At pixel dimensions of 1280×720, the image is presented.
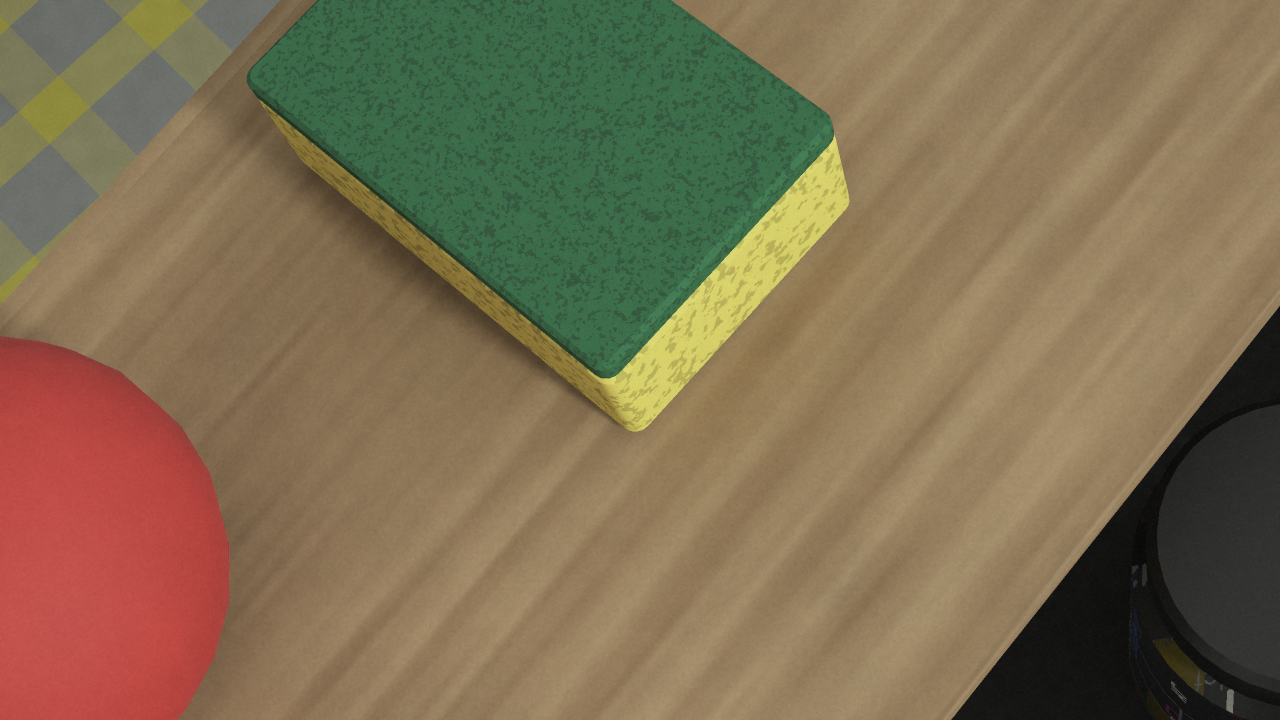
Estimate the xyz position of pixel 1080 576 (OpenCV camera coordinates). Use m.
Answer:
(0.107, 0.052, 0.568)

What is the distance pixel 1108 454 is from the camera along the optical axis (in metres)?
0.421

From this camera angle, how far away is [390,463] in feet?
1.462

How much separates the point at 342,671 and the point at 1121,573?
217 millimetres

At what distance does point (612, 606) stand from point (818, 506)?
4.2cm

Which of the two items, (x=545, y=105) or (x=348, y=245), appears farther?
(x=348, y=245)

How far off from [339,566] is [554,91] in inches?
3.83

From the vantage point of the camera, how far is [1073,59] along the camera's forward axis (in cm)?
45.1

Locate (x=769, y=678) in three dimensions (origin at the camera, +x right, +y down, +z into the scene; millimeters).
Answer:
(23, 57, 417)

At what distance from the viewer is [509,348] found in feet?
1.476

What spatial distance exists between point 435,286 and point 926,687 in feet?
0.407

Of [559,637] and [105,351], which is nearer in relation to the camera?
[559,637]

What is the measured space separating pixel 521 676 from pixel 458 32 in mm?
119

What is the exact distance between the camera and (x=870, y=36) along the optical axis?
0.460 metres

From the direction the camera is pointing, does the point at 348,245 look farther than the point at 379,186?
Yes

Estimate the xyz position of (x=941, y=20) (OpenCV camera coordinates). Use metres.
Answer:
(0.059, -0.066, 0.459)

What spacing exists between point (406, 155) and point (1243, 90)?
157 millimetres

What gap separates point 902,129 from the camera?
452 mm

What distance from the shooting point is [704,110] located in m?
0.421

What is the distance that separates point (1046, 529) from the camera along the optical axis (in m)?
0.418

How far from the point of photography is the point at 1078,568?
56.9 cm
